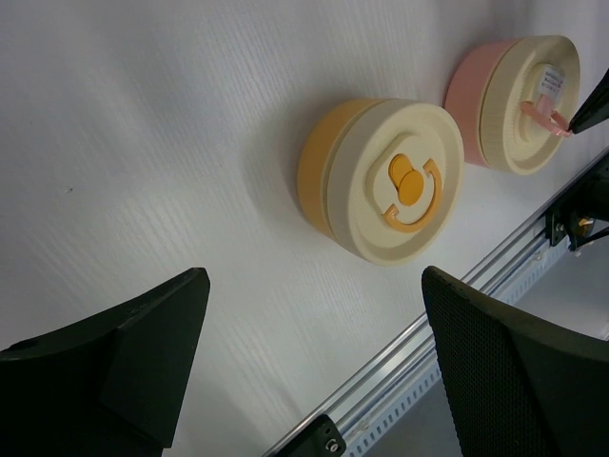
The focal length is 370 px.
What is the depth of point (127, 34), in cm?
19.3
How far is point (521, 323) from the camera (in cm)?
8.8
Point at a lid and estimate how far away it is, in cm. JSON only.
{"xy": [396, 171], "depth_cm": 24.0}
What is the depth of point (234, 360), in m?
0.301
